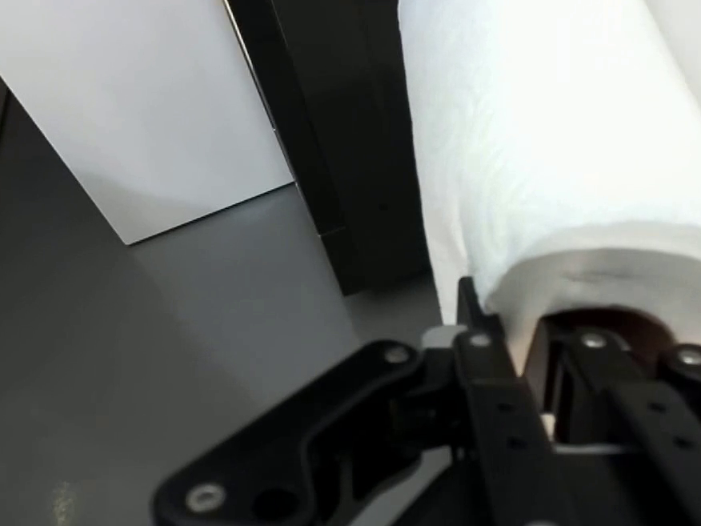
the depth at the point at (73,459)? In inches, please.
25.5
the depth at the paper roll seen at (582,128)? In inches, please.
5.7
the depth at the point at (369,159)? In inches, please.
20.4
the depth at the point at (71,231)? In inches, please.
37.3
